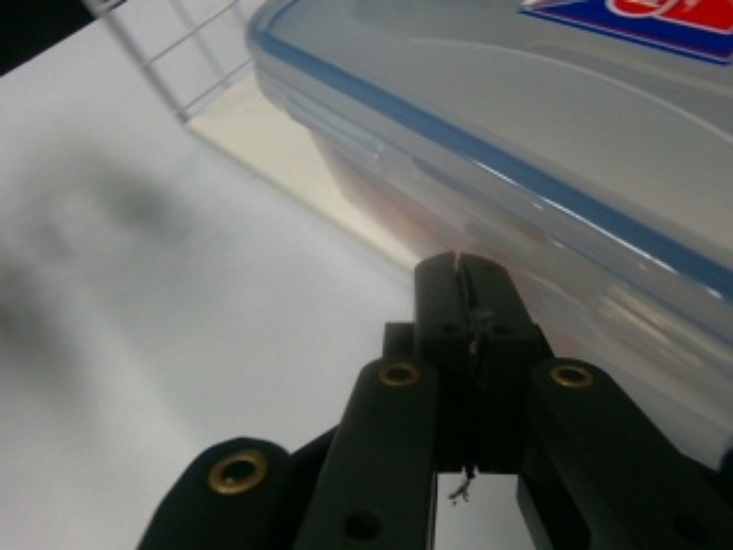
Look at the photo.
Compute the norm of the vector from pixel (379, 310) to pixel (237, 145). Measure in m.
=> About 0.116m, straight-line.
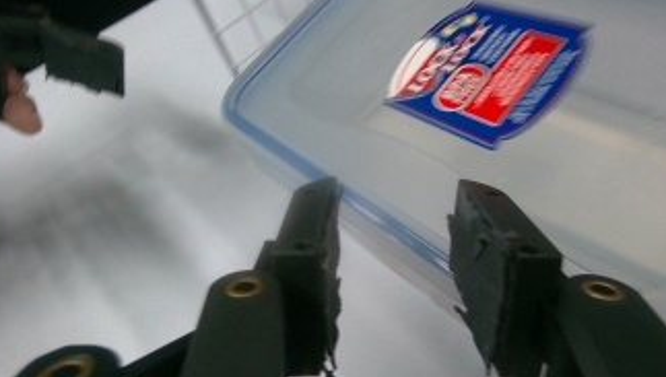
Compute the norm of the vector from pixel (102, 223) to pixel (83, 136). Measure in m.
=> About 0.104m, straight-line.
